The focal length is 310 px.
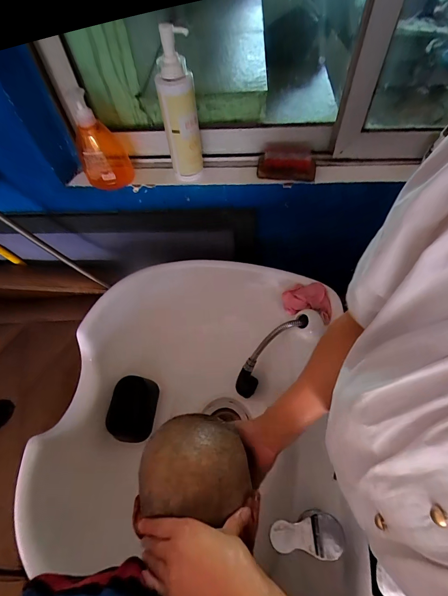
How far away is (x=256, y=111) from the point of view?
2.068 ft

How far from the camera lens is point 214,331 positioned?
70.4cm

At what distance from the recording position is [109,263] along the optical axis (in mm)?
829

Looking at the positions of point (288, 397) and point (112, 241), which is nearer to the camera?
point (288, 397)

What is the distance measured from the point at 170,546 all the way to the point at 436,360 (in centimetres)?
31.8

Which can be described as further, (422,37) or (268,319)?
(422,37)

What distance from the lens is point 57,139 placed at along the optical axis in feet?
2.009

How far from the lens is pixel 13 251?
82.2cm

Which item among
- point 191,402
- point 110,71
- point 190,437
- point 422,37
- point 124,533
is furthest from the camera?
point 422,37

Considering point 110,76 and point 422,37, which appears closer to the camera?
point 110,76

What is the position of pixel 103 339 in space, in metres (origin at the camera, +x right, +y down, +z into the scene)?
(-0.242, 0.084, 0.624)

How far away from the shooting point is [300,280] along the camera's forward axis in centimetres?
67.2

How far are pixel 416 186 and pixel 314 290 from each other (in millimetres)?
433

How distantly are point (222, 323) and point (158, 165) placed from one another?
0.372m

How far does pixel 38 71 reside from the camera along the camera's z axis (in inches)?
20.96

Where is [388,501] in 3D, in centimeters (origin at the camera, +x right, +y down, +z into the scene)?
(12.5, 15.4, 23.5)

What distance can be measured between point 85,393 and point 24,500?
18.3 cm

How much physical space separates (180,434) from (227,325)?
0.324m

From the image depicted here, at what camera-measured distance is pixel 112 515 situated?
521 mm

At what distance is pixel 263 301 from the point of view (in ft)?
2.264

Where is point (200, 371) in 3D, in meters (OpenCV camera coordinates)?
(-0.055, 0.169, 0.714)

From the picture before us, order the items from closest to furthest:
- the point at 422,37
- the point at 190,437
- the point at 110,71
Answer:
1. the point at 190,437
2. the point at 110,71
3. the point at 422,37

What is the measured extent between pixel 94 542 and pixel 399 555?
1.475 feet
